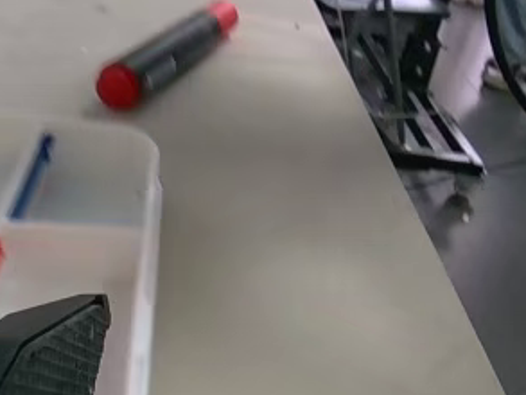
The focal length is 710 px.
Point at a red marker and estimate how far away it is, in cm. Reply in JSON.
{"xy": [167, 54], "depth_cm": 30.6}
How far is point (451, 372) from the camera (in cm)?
20.7
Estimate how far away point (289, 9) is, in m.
0.457
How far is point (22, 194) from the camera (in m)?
0.206
